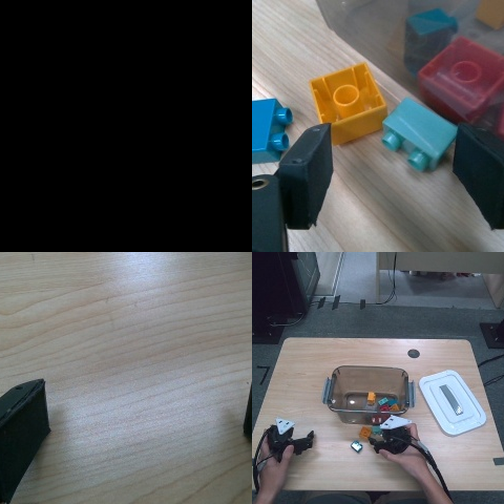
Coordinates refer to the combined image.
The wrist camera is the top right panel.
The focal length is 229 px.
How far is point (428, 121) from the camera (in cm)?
10.7
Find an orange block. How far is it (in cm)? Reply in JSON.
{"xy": [348, 103], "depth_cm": 11.9}
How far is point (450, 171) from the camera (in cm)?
10.9
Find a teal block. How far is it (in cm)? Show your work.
Pixel: (419, 135)
Edges: (388, 116), (444, 153)
Size in the image = sqrt((444 - 388)^2 + (153 - 116)^2) = 67 px
Real size ≈ 3.1 cm
Distance = focal length * real size / size in the image = 229 * 3.1 / 67 = 10.6 cm
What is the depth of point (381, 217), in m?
0.102
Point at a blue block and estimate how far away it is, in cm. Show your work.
Pixel: (261, 129)
Edges: (255, 162), (271, 99)
Size in the image = sqrt((271 - 255)^2 + (162 - 99)^2) = 65 px
Real size ≈ 3.4 cm
Distance = focal length * real size / size in the image = 229 * 3.4 / 65 = 12.0 cm
